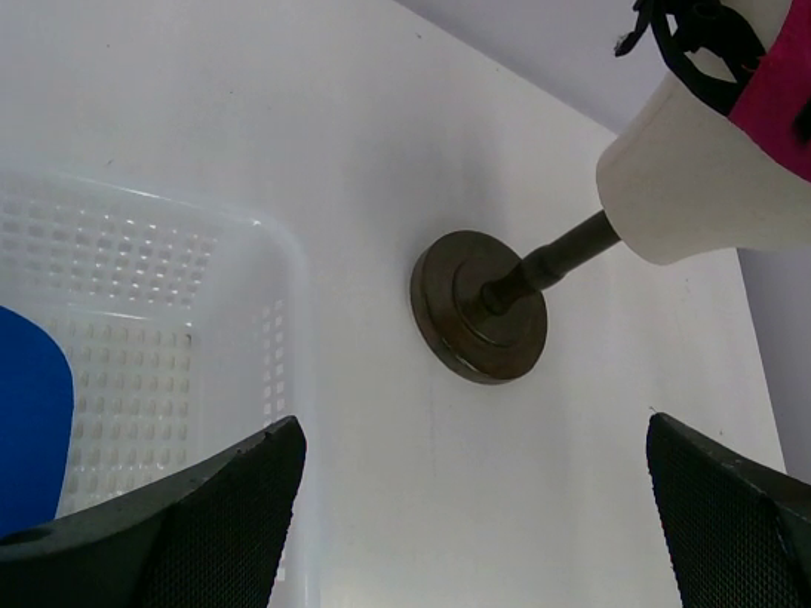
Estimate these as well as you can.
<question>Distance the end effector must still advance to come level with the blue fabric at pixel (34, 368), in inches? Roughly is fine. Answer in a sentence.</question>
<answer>The fingertips would come level with the blue fabric at pixel (34, 368) after a forward move of 5 inches.</answer>
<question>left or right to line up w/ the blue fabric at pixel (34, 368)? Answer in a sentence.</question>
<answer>To center on the blue fabric at pixel (34, 368), the arm must translate left.</answer>
